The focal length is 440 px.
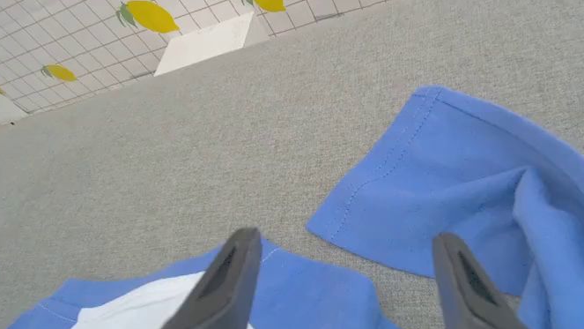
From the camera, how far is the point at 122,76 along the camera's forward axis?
1.11 m

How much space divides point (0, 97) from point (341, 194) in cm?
131.7

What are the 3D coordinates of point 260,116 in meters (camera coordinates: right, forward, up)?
(-0.021, 0.311, 0.033)

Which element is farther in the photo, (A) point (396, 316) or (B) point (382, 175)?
(B) point (382, 175)

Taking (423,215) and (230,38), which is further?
(230,38)

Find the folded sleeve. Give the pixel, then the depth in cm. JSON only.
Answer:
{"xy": [462, 178], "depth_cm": 19.5}

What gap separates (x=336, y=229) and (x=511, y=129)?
93 millimetres

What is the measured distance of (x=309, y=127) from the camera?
27.9cm

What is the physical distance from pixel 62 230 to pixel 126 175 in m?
0.06

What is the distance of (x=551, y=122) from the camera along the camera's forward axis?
202 millimetres

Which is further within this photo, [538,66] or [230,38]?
[230,38]

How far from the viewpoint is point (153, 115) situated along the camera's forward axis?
383 millimetres

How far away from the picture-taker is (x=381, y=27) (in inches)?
12.76

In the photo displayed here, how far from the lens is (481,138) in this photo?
0.20 meters

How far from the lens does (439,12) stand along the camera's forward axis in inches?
12.01

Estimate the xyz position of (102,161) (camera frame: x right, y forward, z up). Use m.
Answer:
(-0.152, 0.367, 0.002)

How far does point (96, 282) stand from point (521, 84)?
0.27 meters

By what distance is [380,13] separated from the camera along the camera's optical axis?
0.34 meters
